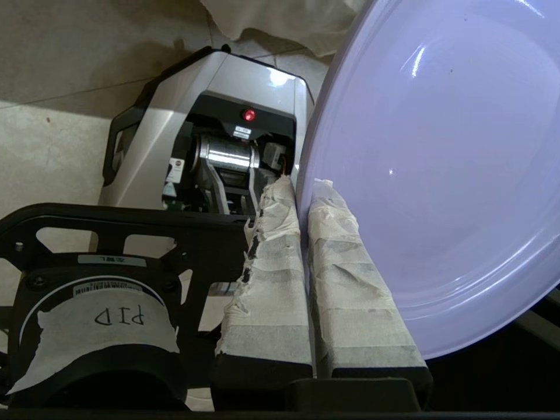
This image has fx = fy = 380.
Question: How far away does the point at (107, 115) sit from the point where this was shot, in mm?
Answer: 979 millimeters.

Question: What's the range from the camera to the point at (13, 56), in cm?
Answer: 84.9 centimeters.

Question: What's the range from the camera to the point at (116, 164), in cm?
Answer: 85.3 centimeters.

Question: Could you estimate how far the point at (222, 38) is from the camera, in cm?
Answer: 103.1 centimeters.

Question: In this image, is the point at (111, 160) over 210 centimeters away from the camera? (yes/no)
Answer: No.

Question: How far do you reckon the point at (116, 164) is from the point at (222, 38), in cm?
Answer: 45.9 centimeters.

